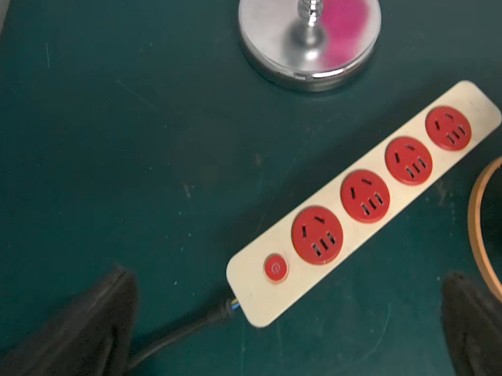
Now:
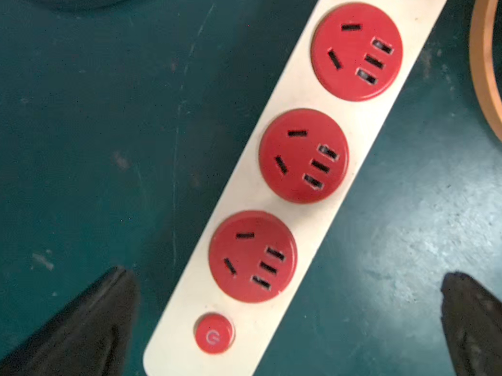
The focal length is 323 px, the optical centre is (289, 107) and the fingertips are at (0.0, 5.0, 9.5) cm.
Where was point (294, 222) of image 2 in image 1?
[347, 227]
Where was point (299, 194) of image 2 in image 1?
[355, 213]
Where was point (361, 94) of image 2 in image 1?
[404, 179]
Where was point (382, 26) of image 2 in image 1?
[424, 154]
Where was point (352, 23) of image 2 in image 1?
[410, 146]
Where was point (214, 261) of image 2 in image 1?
[296, 224]
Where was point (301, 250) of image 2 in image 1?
[344, 245]
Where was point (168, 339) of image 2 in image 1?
[247, 258]
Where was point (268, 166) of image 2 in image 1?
[345, 190]
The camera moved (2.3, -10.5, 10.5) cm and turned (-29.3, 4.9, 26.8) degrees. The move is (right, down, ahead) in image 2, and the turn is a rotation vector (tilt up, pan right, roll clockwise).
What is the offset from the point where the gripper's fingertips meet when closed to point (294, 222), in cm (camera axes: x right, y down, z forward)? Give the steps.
In image 1: (347, 227)
Lens distortion: small
Without the rotation = (347, 227) rotated by (29.3, -4.9, -26.8) degrees = (326, 31)
Disparity in y = 31 − 222 = -191 px
Pixels from centre = 31 − 107 = -76 px
Depth = (focal length × move down − pixels from centre × move ahead) / disparity = (323 × (-10.5) − (-76) × 10.5) / (-191) = (-3391.5 − (-798)) / (-191) = -2593.5 / (-191) = 13.6 cm
Right of the camera ≈ 0.2 cm
Down from the camera ≈ 4.5 cm
Offset = (right, down, depth) − fingertips = (0.2, 4.5, 13.6) − (0.0, 5.0, 9.5) = (0.2, -0.5, 4.1) cm
Is that point where the fingertips would close? no
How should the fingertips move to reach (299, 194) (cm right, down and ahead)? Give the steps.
In image 1: (355, 213)
Lens distortion: small
Without the rotation = (355, 213) rotated by (29.3, -4.9, -26.8) degrees = (328, 15)
Disparity in y = 15 − 194 = -179 px
Pixels from centre = 15 − 107 = -92 px
Depth = (focal length × move down − pixels from centre × move ahead) / disparity = (323 × (-10.5) − (-92) × 10.5) / (-179) = (-3391.5 − (-966)) / (-179) = -2425.5 / (-179) = 13.6 cm
Right of the camera ≈ 0.4 cm
Down from the camera ≈ 3.4 cm
Offset = (right, down, depth) − fingertips = (0.4, 3.4, 13.6) − (0.0, 5.0, 9.5) = (0.4, -1.6, 4.1) cm
Is that point where the fingertips would close? no
